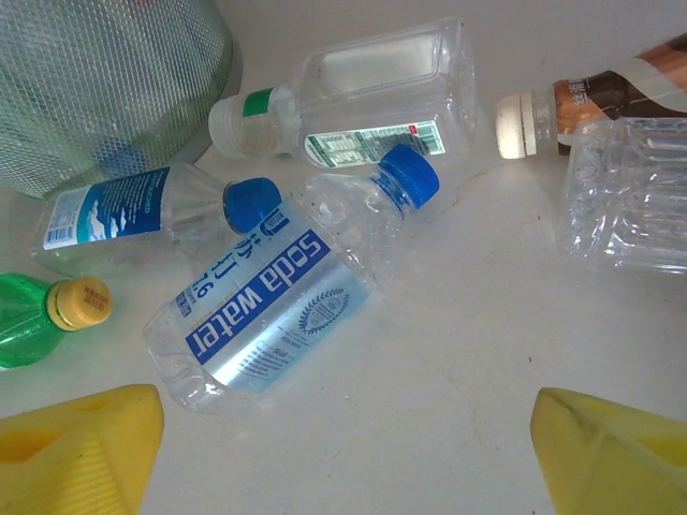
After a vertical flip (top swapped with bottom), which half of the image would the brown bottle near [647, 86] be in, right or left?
Right
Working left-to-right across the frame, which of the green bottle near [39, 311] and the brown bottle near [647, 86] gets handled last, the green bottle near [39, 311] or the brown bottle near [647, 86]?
The brown bottle
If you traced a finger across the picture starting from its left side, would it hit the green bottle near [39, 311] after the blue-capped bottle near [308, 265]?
No
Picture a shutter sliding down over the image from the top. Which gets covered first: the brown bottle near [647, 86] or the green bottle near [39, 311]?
The brown bottle
